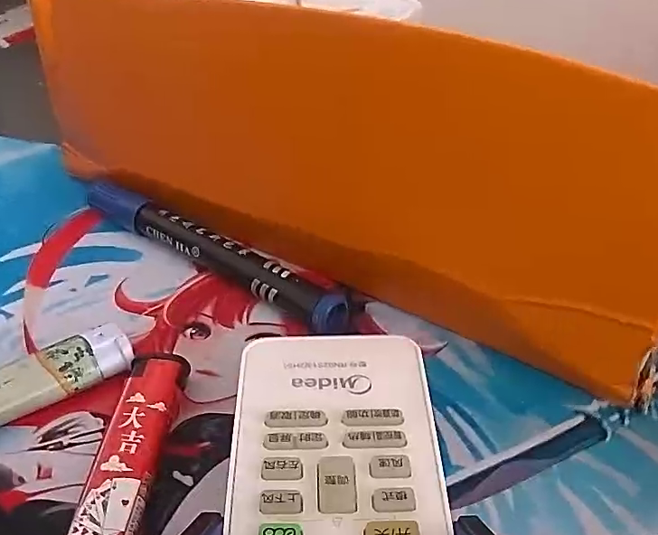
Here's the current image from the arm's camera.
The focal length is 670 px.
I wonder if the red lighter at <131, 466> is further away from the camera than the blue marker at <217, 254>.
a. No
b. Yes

a. No

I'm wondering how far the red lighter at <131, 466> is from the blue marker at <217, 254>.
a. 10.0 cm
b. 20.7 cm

a. 10.0 cm

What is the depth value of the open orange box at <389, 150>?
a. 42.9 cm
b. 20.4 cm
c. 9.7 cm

b. 20.4 cm

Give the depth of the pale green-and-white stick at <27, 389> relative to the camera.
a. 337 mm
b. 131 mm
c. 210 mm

c. 210 mm

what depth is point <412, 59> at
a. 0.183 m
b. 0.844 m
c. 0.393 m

a. 0.183 m

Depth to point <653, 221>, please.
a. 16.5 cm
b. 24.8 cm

a. 16.5 cm

